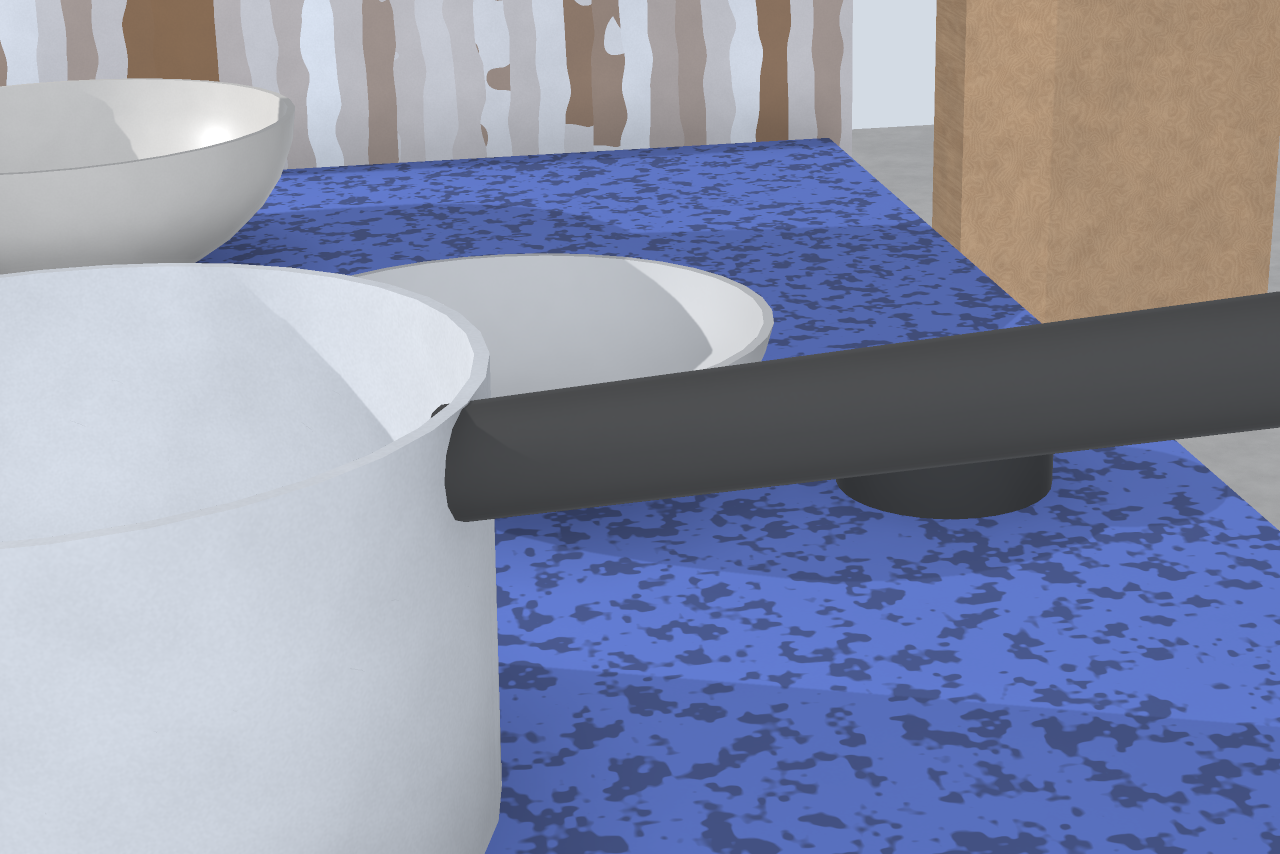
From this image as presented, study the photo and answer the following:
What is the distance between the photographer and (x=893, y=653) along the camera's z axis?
0.481m

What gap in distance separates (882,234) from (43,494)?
455 mm

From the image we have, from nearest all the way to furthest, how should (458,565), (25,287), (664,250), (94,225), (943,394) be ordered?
(943,394) → (458,565) → (25,287) → (94,225) → (664,250)

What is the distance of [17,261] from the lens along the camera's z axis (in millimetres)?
743

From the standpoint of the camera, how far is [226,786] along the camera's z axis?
338 mm

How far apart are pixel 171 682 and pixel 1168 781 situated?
8.27 inches

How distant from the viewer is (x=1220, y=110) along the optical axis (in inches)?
110.93

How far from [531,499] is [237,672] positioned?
61 mm

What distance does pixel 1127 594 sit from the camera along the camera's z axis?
0.509 m

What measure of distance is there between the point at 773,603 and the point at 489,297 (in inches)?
7.91

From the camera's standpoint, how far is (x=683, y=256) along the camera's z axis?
2.715 feet

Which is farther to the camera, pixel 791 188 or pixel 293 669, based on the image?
pixel 791 188

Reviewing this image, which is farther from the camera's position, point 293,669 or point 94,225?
point 94,225

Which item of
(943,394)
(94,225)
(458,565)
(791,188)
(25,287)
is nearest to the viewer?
(943,394)

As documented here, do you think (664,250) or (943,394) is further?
(664,250)

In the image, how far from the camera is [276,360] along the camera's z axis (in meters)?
0.467

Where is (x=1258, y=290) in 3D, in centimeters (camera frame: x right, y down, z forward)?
(88.5, -19.5, 291.6)

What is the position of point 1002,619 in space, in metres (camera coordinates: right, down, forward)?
(0.088, 0.047, 0.497)

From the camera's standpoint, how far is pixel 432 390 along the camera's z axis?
1.426ft

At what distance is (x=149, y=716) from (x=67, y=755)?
1.4 centimetres

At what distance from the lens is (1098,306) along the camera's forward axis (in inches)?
113.74

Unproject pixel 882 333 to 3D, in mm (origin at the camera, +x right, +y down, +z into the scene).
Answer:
(86, -33, 721)

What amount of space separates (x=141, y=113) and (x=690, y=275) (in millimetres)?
355
